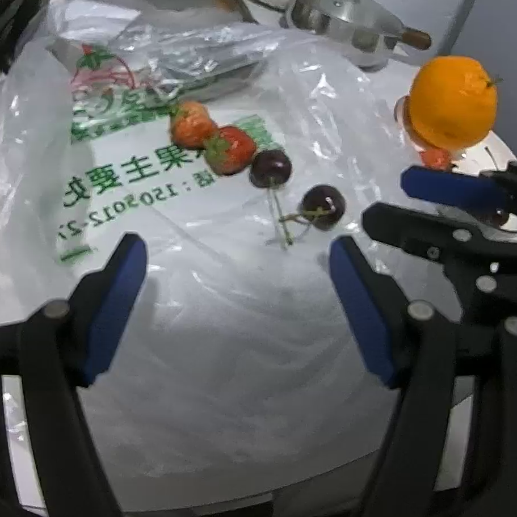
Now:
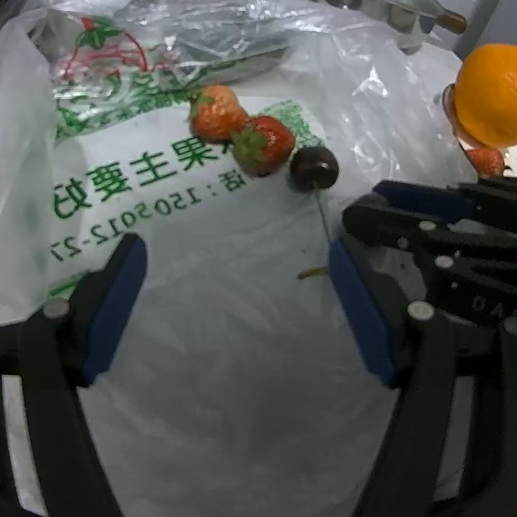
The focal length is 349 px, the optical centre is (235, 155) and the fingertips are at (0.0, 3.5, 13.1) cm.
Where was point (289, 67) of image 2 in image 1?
[255, 86]
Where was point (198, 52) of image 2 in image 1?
[175, 73]
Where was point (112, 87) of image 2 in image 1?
[106, 103]
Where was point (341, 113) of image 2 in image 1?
[301, 124]
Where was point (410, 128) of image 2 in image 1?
[363, 135]
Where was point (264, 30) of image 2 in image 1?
[228, 52]
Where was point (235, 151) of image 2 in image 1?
[207, 155]
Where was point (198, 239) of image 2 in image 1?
[176, 223]
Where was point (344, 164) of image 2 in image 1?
[300, 164]
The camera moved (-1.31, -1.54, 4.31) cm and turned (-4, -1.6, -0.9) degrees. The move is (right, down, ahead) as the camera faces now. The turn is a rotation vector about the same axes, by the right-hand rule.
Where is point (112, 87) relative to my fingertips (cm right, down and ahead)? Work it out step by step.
Same point in image 1: (106, 103)
Lens distortion: too large to triangulate
Depth by eye ≈ 20.0 cm
Right of the camera ≈ -7.5 cm
Down from the camera ≈ -4.1 cm
Offset = (right, down, depth) - fingertips = (-7.5, -4.1, 20.0) - (0.0, 3.5, 13.1) = (-7.5, -7.6, 6.9) cm
Between the fingers? no
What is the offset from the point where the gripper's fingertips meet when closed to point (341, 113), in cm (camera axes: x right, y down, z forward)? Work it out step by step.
Same point in image 1: (301, 124)
Lens distortion: too large to triangulate
Depth by eye ≈ 22.2 cm
Right of the camera ≈ 7.0 cm
Down from the camera ≈ -2.7 cm
Offset = (right, down, depth) - fingertips = (7.0, -2.7, 22.2) - (0.0, 3.5, 13.1) = (7.0, -6.2, 9.1) cm
Between the fingers? no
